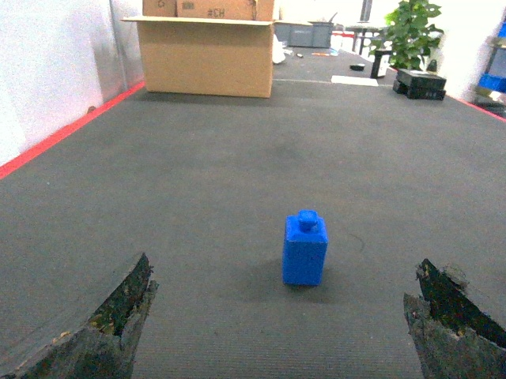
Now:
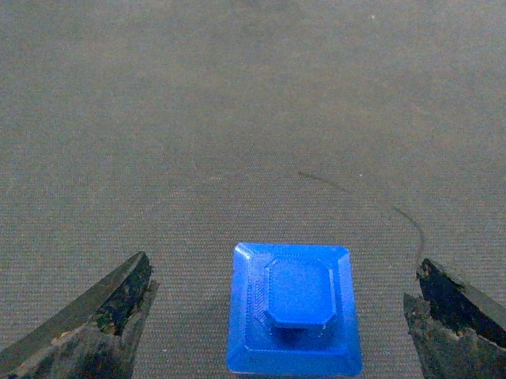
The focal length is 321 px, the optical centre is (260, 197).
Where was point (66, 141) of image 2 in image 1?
[200, 204]
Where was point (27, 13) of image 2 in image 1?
[168, 155]
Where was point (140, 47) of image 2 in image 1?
[227, 170]
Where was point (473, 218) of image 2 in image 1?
[394, 237]
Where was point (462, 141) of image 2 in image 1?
[390, 210]
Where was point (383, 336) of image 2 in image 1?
[352, 272]
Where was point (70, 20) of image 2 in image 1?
[190, 158]
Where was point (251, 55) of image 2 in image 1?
[284, 174]
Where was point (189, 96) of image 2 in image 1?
[255, 190]
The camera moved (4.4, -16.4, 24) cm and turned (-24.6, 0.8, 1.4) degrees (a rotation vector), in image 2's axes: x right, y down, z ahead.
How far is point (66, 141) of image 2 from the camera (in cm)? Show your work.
Match in image 1: (200, 204)
Lens distortion: small
Without the rotation = (200, 204) rotated by (24.6, -0.8, -1.4) degrees = (188, 60)
Shift in x = 188 - 66 = 122 px
Pixels from centre = 188 - 260 = -72 px
Depth = (focal length · move right - pixels from centre · move ahead) / shift = (321 · 4.4 - (-72) · 24) / 122 = (1412.4 - (-1728)) / 122 = 3140.4 / 122 = 25.7 cm
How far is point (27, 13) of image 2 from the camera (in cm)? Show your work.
Match in image 1: (168, 155)
Lens distortion: small
Without the rotation = (168, 155) rotated by (24.6, -0.8, -1.4) degrees = (144, -2)
Shift in x = 144 - 27 = 117 px
Pixels from centre = 144 - 260 = -116 px
Depth = (focal length · move right - pixels from centre · move ahead) / shift = (321 · 4.4 - (-116) · 24) / 117 = (1412.4 - (-2784)) / 117 = 4196.4 / 117 = 35.9 cm
